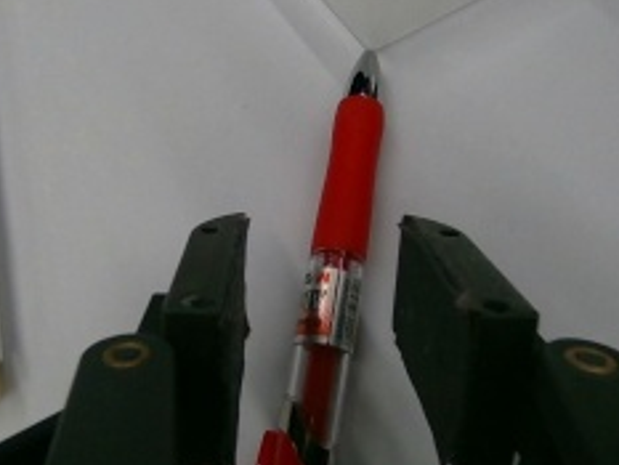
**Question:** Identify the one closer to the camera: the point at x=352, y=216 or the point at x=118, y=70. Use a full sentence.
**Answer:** Of the point at x=352, y=216 and the point at x=118, y=70, the camera is closer to the point at x=352, y=216.

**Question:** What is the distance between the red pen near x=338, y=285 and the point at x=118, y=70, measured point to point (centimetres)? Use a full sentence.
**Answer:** The distance of the red pen near x=338, y=285 from the point at x=118, y=70 is about 8.1cm.

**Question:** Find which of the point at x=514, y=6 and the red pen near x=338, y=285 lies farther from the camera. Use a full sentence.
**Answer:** Between the point at x=514, y=6 and the red pen near x=338, y=285, the more distant from the lens is the point at x=514, y=6.

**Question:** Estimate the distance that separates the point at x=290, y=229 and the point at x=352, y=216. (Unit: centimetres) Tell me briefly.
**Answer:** Straight-line distance, the point at x=290, y=229 to the point at x=352, y=216: 1.5cm.

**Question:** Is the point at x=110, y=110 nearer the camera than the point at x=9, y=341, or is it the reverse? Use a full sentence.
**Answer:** When the point at x=110, y=110 and the point at x=9, y=341 are compared by distance to the camera, the closer is the point at x=9, y=341.

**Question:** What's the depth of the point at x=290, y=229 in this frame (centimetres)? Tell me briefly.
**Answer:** The point at x=290, y=229 is at a depth of 12.7cm.

